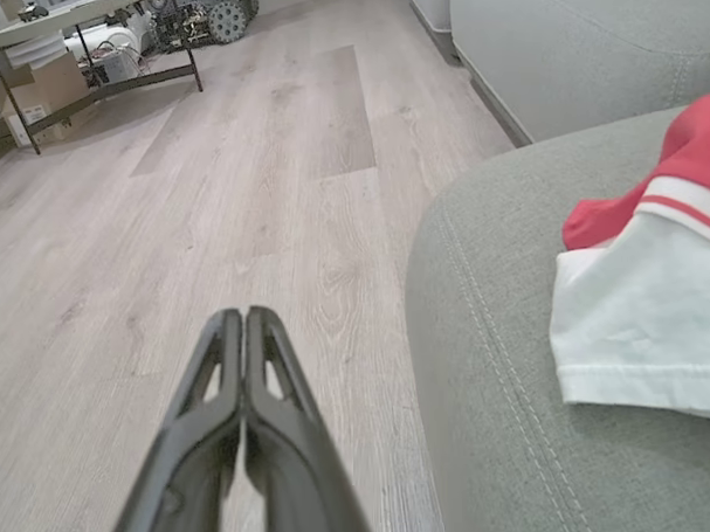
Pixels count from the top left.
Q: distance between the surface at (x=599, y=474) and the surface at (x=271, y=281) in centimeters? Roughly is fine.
82 centimeters

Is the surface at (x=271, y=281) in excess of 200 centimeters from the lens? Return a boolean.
False

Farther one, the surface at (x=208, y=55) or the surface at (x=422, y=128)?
The surface at (x=208, y=55)

